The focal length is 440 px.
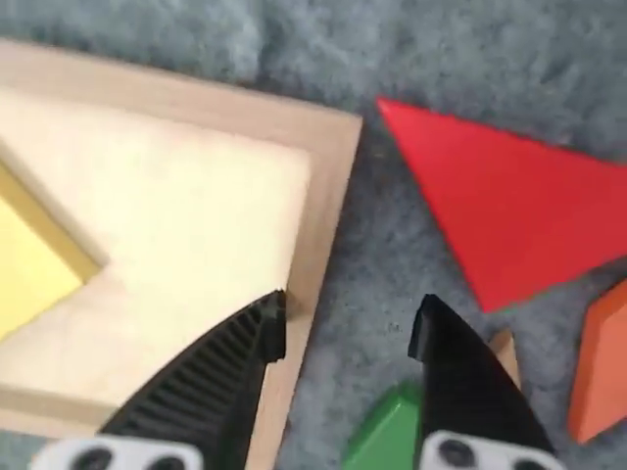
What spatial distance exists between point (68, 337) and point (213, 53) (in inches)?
3.93

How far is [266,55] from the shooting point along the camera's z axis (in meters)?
0.110

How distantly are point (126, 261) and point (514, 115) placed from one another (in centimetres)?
11.4

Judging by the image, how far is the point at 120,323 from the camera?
0.140 m

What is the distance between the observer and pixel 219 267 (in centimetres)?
13.1

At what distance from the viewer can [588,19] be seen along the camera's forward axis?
10.4cm

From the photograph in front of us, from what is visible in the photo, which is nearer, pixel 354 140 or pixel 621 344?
pixel 354 140

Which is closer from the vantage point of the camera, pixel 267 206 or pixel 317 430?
pixel 267 206

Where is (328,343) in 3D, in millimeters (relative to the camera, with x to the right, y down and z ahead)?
(6, 36, 142)

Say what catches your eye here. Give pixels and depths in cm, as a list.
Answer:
- yellow triangle (29, 265): 12.3 cm
- red triangle (510, 216): 11.8 cm

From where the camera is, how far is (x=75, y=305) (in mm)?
138

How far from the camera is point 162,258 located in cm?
13.1

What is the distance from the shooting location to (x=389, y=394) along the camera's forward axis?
0.485ft

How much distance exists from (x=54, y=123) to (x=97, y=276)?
45 millimetres

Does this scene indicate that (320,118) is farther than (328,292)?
No

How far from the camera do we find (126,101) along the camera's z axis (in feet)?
0.349

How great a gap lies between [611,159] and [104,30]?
0.133 meters

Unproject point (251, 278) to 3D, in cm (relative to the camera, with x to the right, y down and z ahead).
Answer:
(-1.7, 1.4, 13.2)
